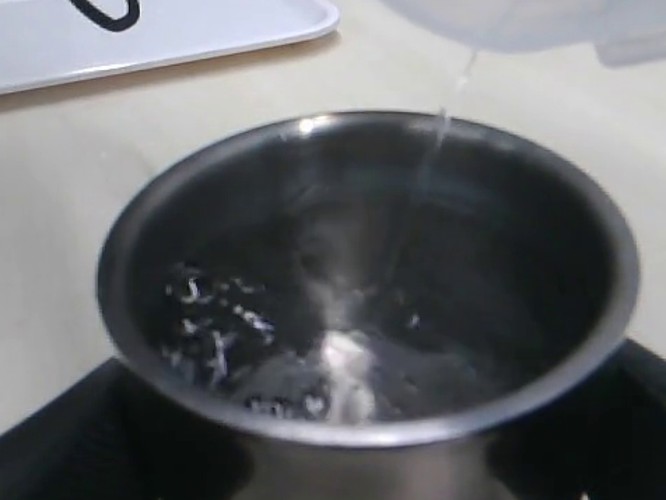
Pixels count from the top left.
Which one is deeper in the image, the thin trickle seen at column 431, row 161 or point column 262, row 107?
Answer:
point column 262, row 107
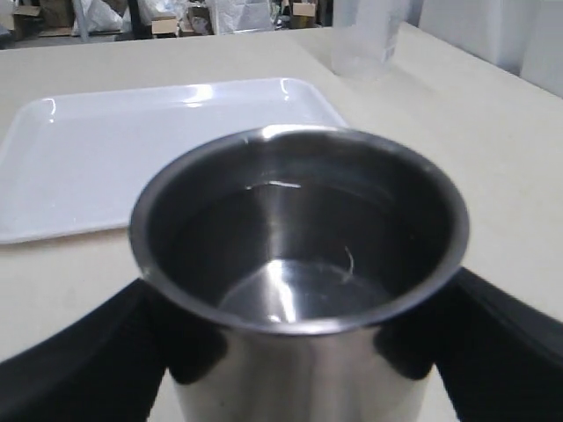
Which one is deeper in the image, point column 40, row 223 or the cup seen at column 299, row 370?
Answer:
point column 40, row 223
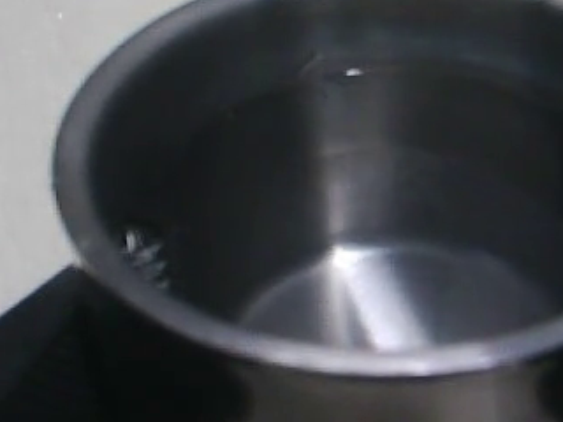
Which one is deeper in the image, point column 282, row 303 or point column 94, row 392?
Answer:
point column 282, row 303
